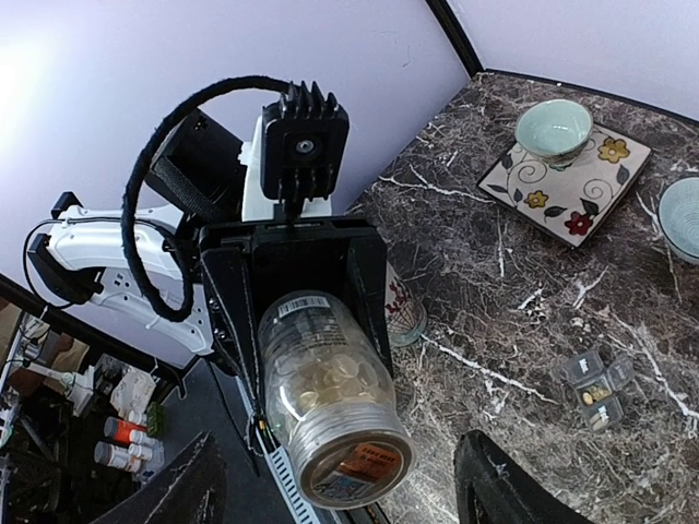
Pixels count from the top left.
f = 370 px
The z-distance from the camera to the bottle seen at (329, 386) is 12.0 cm.
